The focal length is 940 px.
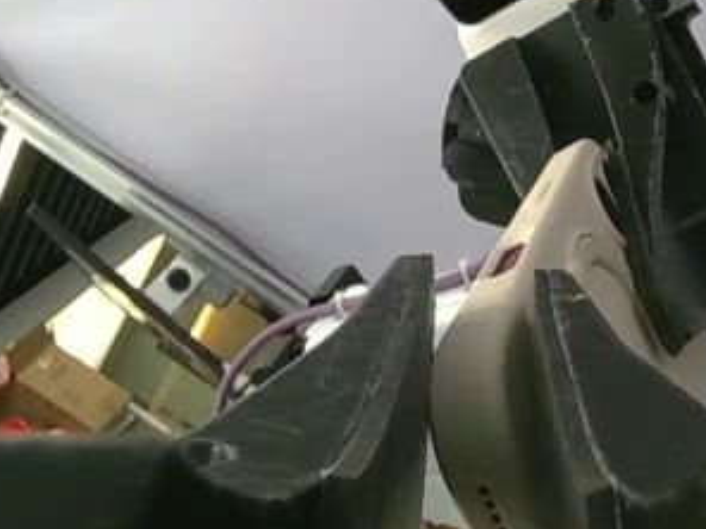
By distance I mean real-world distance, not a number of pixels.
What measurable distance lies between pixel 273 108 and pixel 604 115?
620 millimetres

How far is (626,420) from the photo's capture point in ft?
0.27

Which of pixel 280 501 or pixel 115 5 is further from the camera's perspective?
pixel 115 5

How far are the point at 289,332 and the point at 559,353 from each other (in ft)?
1.58

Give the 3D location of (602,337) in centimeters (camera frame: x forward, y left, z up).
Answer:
(10.6, -2.9, -0.8)

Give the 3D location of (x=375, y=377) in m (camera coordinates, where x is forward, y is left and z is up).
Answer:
(0.097, -0.003, -0.011)

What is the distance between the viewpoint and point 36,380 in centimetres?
456.3

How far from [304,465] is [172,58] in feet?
2.78

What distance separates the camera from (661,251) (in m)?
0.22

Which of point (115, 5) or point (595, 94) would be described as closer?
point (595, 94)

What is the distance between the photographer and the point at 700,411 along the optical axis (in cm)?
8.5

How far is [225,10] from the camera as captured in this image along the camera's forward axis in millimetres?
834

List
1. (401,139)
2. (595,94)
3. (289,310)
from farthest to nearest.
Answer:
(289,310) → (401,139) → (595,94)

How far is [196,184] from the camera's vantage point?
94.5 centimetres

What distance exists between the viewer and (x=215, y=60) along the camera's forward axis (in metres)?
0.86

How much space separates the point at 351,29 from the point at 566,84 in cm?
53.7

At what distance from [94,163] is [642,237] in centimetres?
80.9

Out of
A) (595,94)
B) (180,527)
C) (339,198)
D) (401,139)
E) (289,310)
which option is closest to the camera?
(180,527)

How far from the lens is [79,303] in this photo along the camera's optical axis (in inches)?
193.45

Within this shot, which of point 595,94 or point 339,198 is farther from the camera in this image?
point 339,198

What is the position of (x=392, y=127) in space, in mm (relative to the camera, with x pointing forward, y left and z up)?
(829, -35, 122)

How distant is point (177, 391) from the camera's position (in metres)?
4.86

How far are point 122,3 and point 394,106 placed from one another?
10.63 inches
